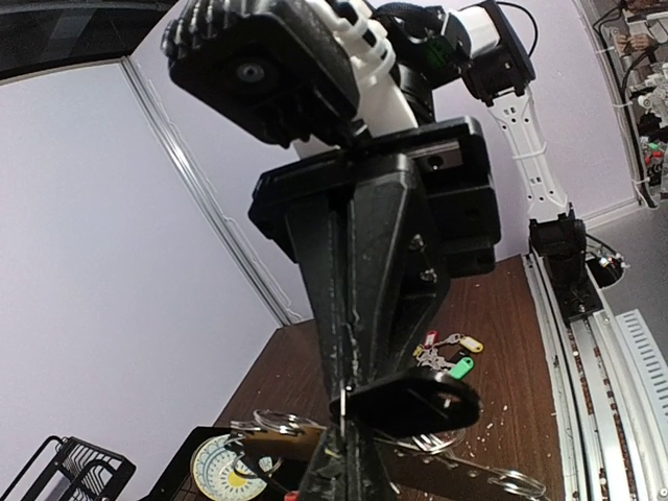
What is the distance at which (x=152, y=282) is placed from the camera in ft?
2.393

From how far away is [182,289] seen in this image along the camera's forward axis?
0.794 m

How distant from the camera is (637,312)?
1.266 ft

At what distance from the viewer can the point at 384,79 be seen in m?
0.110

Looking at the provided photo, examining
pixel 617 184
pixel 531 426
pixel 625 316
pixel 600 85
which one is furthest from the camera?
pixel 617 184

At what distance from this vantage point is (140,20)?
2.195 metres

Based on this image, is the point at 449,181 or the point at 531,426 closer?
the point at 449,181

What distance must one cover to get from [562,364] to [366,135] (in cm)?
44.8

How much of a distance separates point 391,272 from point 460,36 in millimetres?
201

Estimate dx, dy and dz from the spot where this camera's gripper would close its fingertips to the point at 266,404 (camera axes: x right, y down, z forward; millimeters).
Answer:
(-168, 258, 610)

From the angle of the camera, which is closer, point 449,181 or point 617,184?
point 449,181

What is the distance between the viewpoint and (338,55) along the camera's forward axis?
0.284 feet

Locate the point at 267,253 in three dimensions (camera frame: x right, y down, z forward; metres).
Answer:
(-0.216, -0.021, 0.975)

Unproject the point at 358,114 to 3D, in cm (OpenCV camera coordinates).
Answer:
(0.5, -5.4, 12.3)

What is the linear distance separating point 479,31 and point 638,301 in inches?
17.38

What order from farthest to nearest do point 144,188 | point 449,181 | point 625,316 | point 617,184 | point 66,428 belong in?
point 144,188
point 617,184
point 66,428
point 625,316
point 449,181

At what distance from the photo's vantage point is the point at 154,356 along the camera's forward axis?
2.202 ft

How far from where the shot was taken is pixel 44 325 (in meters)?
0.483

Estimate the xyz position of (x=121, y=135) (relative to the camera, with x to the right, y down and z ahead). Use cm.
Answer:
(-58.0, -32.6, 74.9)

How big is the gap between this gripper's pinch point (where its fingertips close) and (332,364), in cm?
2.3

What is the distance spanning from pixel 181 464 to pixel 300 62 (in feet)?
2.347

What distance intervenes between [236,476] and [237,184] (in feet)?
2.300

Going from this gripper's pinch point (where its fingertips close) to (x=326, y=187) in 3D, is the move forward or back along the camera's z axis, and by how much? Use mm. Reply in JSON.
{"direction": "forward", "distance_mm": 31}

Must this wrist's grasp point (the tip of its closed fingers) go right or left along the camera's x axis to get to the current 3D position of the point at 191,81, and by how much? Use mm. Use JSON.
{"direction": "left", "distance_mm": 40}

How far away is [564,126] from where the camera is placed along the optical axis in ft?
1.913

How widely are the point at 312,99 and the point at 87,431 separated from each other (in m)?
0.713

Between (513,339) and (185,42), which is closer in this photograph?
(185,42)
